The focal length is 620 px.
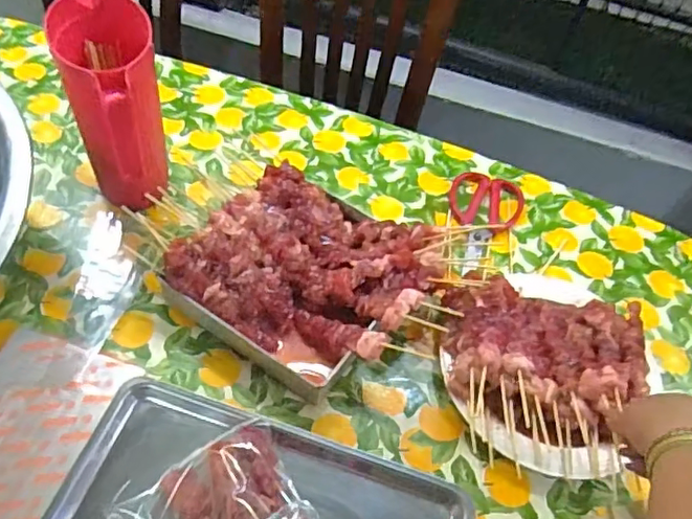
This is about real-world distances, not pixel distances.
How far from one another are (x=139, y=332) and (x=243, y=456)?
267 millimetres

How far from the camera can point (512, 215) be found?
34.03 inches

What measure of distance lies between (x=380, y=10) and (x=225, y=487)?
3.242 ft

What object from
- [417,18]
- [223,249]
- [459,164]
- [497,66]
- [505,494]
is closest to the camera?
[505,494]

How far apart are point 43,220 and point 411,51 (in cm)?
76.6

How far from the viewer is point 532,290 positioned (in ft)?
2.511

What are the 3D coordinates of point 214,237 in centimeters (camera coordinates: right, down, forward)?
(-15.0, -2.5, 69.5)

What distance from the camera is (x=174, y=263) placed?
659 mm

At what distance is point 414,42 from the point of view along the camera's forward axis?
1211 millimetres

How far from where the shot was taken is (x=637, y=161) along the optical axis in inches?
52.59

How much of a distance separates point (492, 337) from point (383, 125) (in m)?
0.435

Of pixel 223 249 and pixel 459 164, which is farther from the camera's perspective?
pixel 459 164

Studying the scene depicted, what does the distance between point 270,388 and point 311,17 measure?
83.0cm

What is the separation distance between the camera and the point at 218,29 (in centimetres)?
147.8

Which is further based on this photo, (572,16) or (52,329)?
(572,16)

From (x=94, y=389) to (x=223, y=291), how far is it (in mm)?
171

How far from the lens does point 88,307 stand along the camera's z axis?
2.339ft

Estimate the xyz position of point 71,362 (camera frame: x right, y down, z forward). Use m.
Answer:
(-0.295, 0.111, 0.650)

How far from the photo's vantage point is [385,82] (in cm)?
126.3

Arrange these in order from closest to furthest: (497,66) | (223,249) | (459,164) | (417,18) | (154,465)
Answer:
(154,465) → (223,249) → (459,164) → (417,18) → (497,66)

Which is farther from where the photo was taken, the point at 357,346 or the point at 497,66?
the point at 497,66

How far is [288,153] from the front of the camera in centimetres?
89.6

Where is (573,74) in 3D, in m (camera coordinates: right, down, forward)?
(0.470, -0.382, 1.315)
